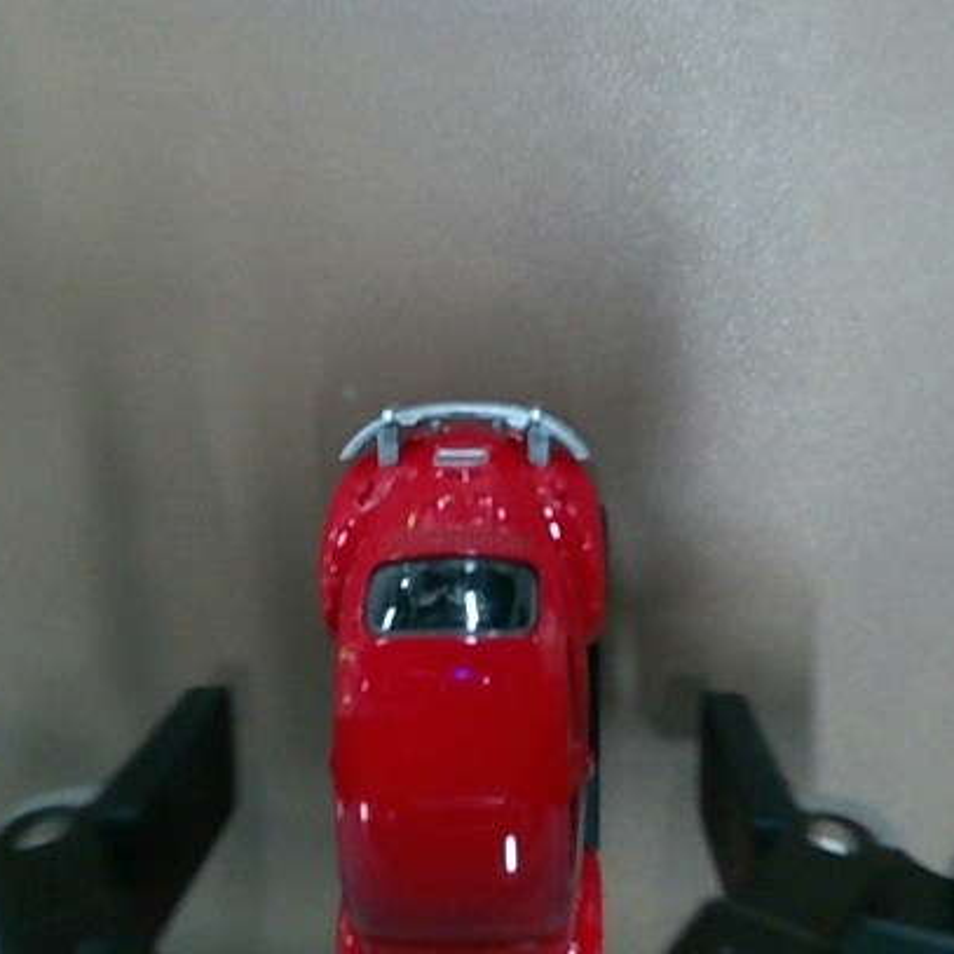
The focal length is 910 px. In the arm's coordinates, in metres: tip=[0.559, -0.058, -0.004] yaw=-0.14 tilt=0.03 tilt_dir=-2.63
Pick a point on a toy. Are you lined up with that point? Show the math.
Toy: at (462, 732)
Where the gripper would land: (475, 725)
Offset right in the image ≈ 0.002 m
Offset up in the image ≈ 0.022 m
Image right, in the arm's axes = (cos(yaw), sin(yaw)) = (cos(-0.14), sin(-0.14)) = (0.990, -0.140)
Image up, in the arm's axes = (-sin(yaw), cos(yaw)) = (0.140, 0.990)
Move = offset right × image right + offset up × image up = 0.002 × (0.990, -0.140) + 0.022 × (0.140, 0.990) = (0.005, 0.021) m
Target = tip + move = (0.559, -0.058) + (0.005, 0.021) = (0.564, -0.037) m
Length of the move = √(0.005² + 0.021²) = 0.022 m
Lined up (within 0.02 m)? 0.022 ≥ 0.02, so no
